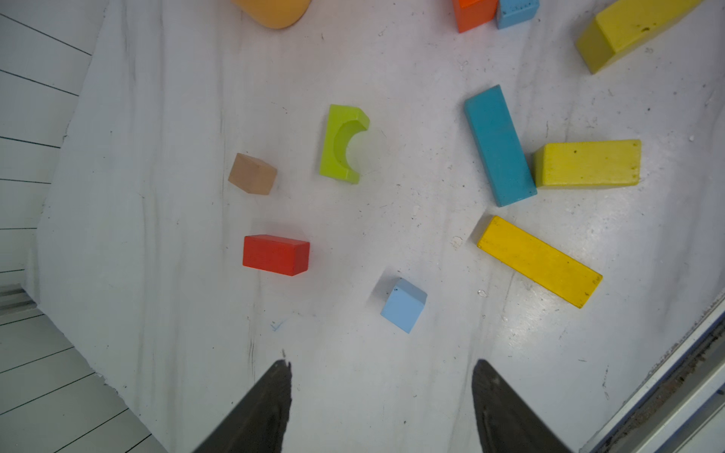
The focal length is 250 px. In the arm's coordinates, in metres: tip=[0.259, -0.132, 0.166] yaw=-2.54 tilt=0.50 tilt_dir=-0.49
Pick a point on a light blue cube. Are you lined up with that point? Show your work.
Light blue cube: at (404, 305)
Going straight down, the gripper lands at: (413, 278)
Gap right in the image: about -0.004 m
Gap up in the image: about -0.015 m
Image right, in the arm's axes = (cos(yaw), sin(yaw)) = (cos(-2.54), sin(-2.54)) = (-0.824, -0.566)
Image up, in the arm's axes = (-sin(yaw), cos(yaw)) = (0.566, -0.824)
Move = gap right * image right + gap up * image up = -0.004 * (-0.824, -0.566) + (-0.015) * (0.566, -0.824) = (-0.005, 0.015) m
Goal = tip + move = (0.259, -0.132) + (-0.005, 0.015) = (0.254, -0.117) m
Distance to move = sqrt((-0.005)^2 + 0.015^2) = 0.016 m
Lined up (within 0.02 m)? 0.016 < 0.02, so yes
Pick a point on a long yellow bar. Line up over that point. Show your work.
Long yellow bar: at (539, 261)
Going straight down, the gripper lands at: (413, 278)
Gap right in the image: about 0.102 m
Gap up in the image: about 0.022 m
Image right, in the arm's axes = (cos(yaw), sin(yaw)) = (cos(-2.54), sin(-2.54)) = (-0.824, -0.566)
Image up, in the arm's axes = (-sin(yaw), cos(yaw)) = (0.566, -0.824)
Move = gap right * image right + gap up * image up = 0.102 * (-0.824, -0.566) + 0.022 * (0.566, -0.824) = (-0.072, -0.076) m
Goal = tip + move = (0.259, -0.132) + (-0.072, -0.076) = (0.187, -0.208) m
Distance to move = sqrt((-0.072)^2 + (-0.076)^2) = 0.105 m
Lined up before moving (within 0.02 m)? 0.105 >= 0.02, so no
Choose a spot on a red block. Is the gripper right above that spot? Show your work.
Red block: at (275, 254)
Going straight down, the gripper lands at: (413, 278)
Gap right in the image: about -0.130 m
Gap up in the image: about 0.021 m
Image right, in the arm's axes = (cos(yaw), sin(yaw)) = (cos(-2.54), sin(-2.54)) = (-0.824, -0.566)
Image up, in the arm's axes = (-sin(yaw), cos(yaw)) = (0.566, -0.824)
Move = gap right * image right + gap up * image up = -0.130 * (-0.824, -0.566) + 0.021 * (0.566, -0.824) = (0.119, 0.056) m
Goal = tip + move = (0.259, -0.132) + (0.119, 0.056) = (0.378, -0.076) m
Distance to move = sqrt(0.119^2 + 0.056^2) = 0.132 m
Lined up (within 0.02 m)? 0.132 >= 0.02, so no
